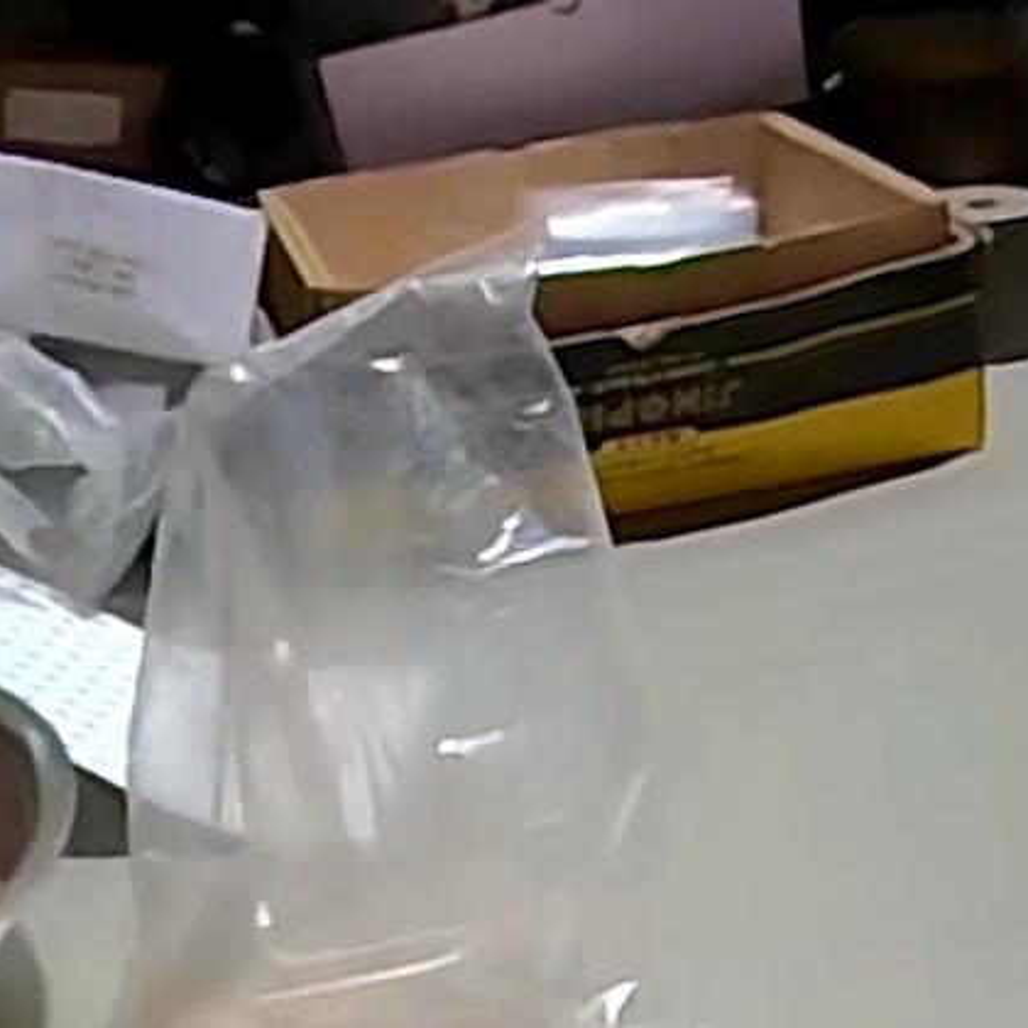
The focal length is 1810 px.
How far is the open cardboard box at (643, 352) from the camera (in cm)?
94.1
